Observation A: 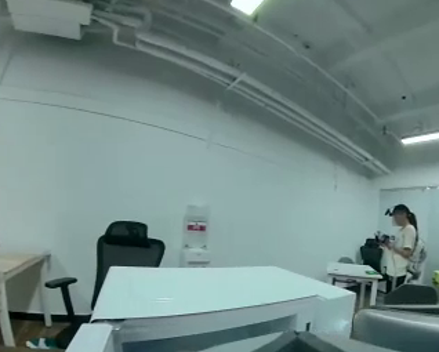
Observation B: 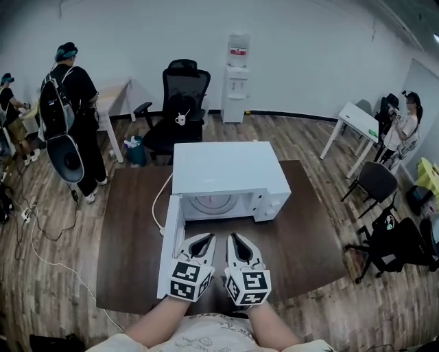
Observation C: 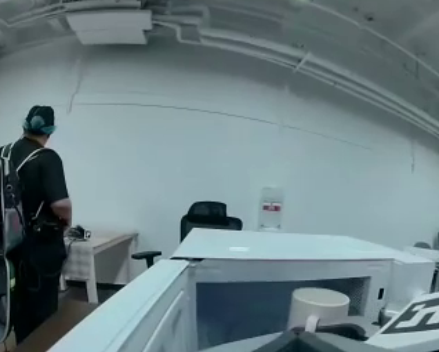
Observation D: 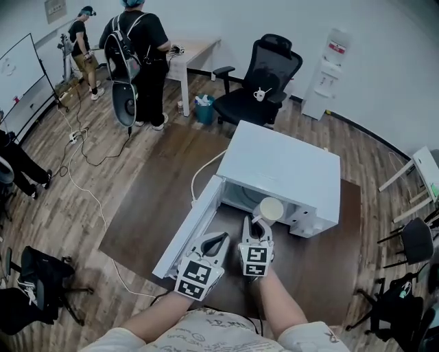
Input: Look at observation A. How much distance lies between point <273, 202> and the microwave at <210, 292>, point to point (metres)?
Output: 2.6 m.
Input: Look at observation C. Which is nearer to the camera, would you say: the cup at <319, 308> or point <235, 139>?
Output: The cup at <319, 308>.
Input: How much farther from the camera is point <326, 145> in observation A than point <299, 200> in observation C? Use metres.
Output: 1.1 m.
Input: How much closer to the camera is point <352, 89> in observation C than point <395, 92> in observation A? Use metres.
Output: 0.5 m.
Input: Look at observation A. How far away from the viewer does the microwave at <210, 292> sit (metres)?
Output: 0.3 m.
